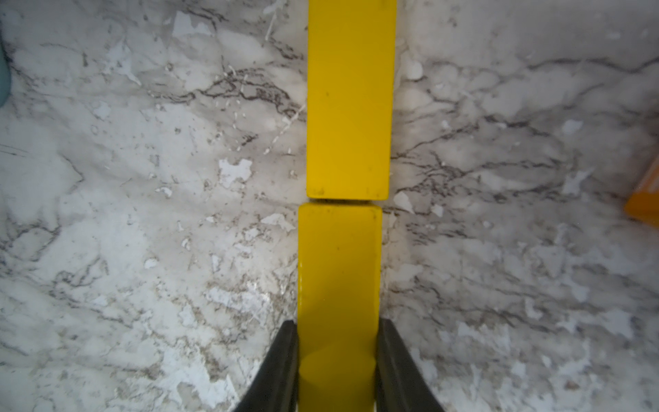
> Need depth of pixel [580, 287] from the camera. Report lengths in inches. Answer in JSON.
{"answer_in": 3.6}
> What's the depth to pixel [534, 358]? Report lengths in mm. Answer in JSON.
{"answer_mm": 94}
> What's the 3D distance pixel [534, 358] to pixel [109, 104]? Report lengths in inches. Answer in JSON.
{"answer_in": 8.3}
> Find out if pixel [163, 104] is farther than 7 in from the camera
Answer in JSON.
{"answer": false}
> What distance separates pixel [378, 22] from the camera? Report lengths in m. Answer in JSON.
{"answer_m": 0.076}
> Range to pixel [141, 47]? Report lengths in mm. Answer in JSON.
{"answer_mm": 100}
